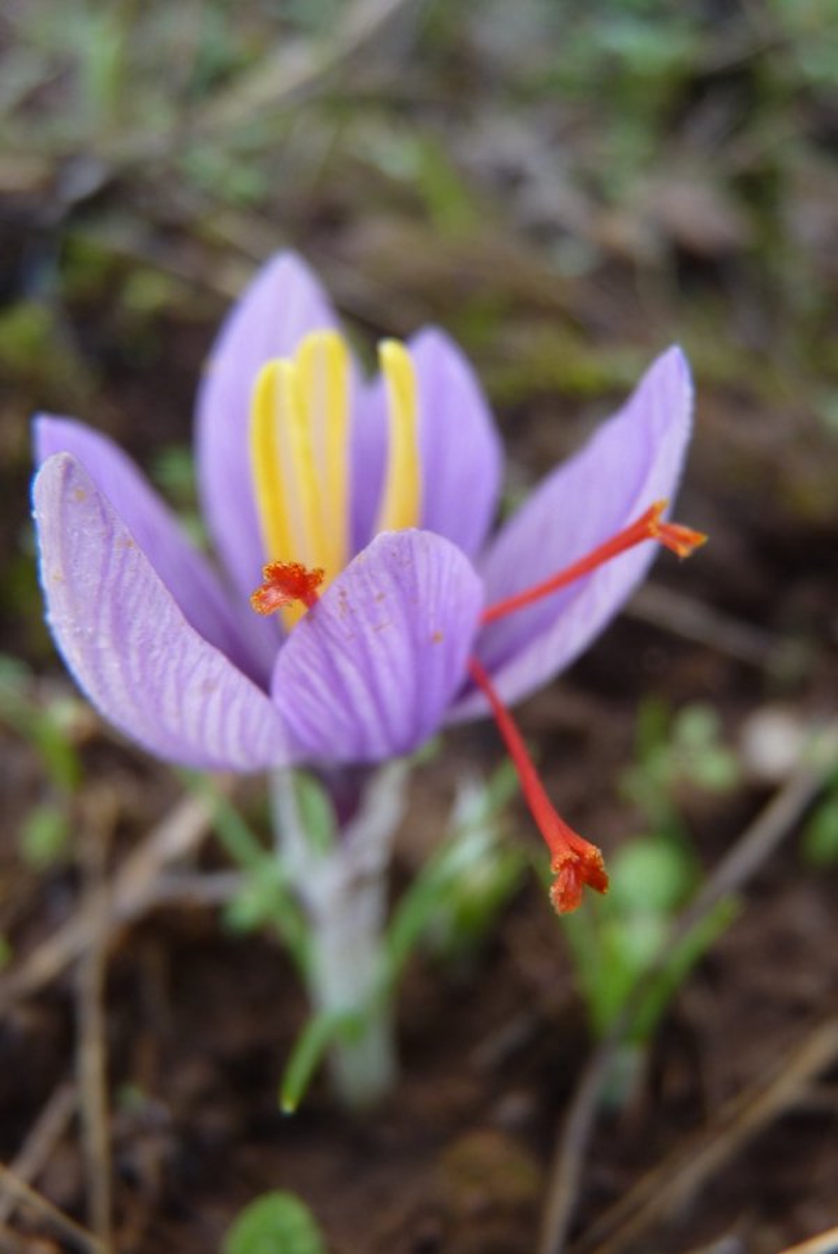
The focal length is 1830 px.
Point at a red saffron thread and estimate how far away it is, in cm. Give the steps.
Pixel: (549, 823)
Endpoints: (474, 658), (580, 901)
Size in pixels = sqrt((580 - 474)^2 + (901 - 658)^2) = 265 px
Real size ≈ 1.8 cm
Distance = focal length * real size / size in pixels = 1830 * 1.8 / 265 = 12.4 cm
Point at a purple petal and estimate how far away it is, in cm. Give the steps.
Pixel: (578, 529)
Endpoints: (464, 717), (685, 359)
Size in pixels = sqrt((685 - 464)^2 + (717 - 359)^2) = 421 px
Real size ≈ 3.2 cm
Distance = focal length * real size / size in pixels = 1830 * 3.2 / 421 = 13.9 cm
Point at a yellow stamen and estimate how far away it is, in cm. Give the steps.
Pixel: (287, 475)
Endpoints: (273, 363), (303, 612)
Size in pixels = sqrt((303 - 273)^2 + (612 - 363)^2) = 251 px
Real size ≈ 1.9 cm
Distance = focal length * real size / size in pixels = 1830 * 1.9 / 251 = 13.9 cm
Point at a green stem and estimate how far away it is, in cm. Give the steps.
Pixel: (347, 925)
Endpoints: (361, 1106), (369, 779)
Size in pixels = sqrt((369 - 361)^2 + (1106 - 779)^2) = 327 px
Real size ≈ 2.8 cm
Distance = focal length * real size / size in pixels = 1830 * 2.8 / 327 = 15.7 cm
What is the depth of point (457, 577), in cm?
12.7
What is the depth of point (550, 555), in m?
0.145
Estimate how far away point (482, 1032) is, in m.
0.174
